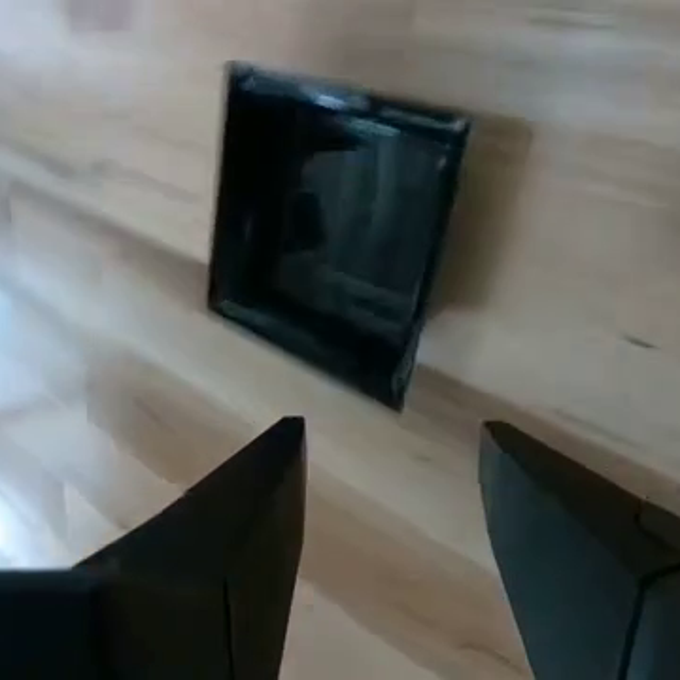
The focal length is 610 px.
How far off is the square black plate seen at (335,225) from the fingertips in each gripper direction? Answer: 0.013 m to the left, 0.032 m up, 0.052 m forward
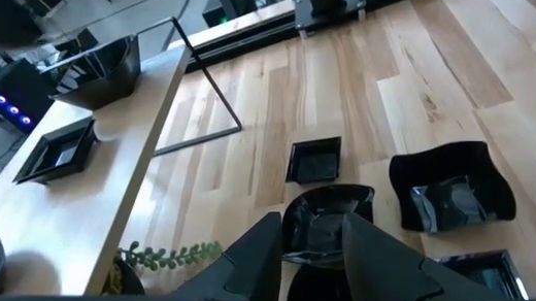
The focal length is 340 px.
How far off is the green sprig seen at (162,257) from the fingertips in each gripper direction? Answer: 0.163 m to the left, 0.179 m down, 0.249 m forward
